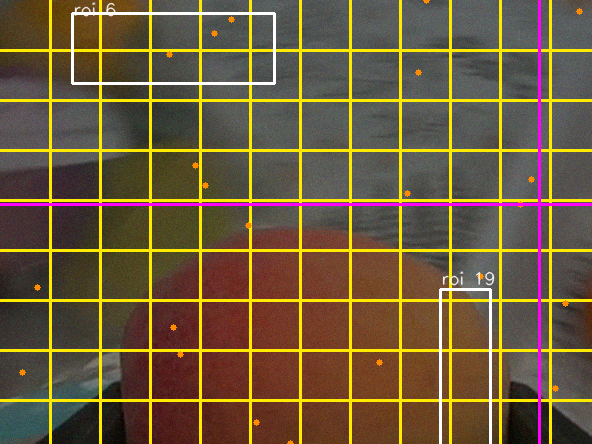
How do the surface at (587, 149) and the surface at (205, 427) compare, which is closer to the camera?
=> surface at (205, 427)
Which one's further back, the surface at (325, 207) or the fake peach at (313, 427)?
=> surface at (325, 207)
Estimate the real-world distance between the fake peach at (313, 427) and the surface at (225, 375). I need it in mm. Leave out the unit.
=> 15
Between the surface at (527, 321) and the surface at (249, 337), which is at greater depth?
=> surface at (527, 321)
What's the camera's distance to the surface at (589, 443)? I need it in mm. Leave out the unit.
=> 107
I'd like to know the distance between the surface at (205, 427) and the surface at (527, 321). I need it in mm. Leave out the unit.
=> 286
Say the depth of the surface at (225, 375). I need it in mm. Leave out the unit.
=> 110
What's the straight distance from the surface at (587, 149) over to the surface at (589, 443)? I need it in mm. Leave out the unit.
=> 309
